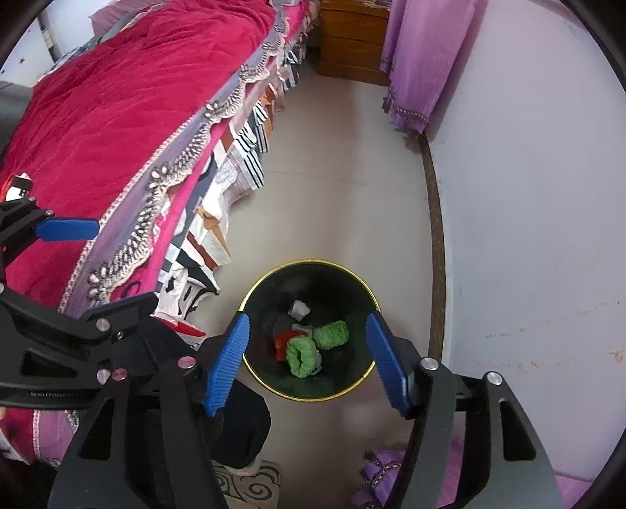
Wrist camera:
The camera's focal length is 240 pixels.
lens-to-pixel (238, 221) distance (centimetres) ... 72.4
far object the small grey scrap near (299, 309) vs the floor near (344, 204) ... floor
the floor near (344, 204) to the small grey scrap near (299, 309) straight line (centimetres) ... 37.4
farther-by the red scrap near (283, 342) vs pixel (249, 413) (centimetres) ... 18.6
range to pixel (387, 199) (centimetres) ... 76.2
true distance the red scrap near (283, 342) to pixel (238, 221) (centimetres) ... 39.2
